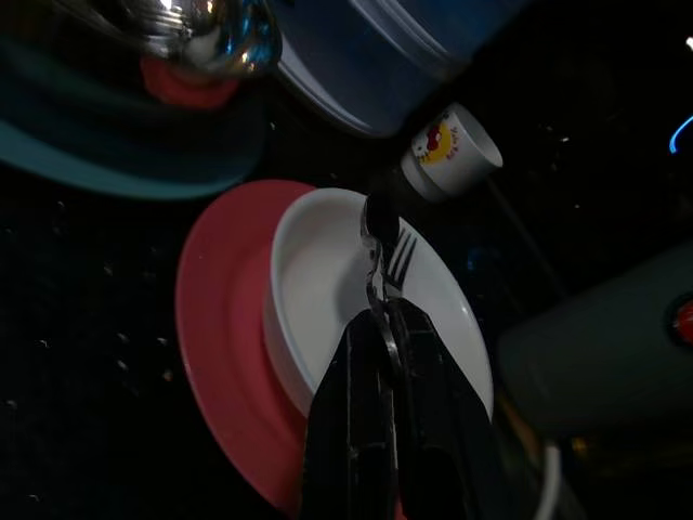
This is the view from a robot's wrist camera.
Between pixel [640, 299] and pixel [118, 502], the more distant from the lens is pixel [640, 299].
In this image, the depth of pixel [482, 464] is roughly 0.064 m.
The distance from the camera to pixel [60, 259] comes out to 0.188 m.
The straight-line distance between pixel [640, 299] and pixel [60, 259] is 0.381 m.
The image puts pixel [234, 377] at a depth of 0.189 m.
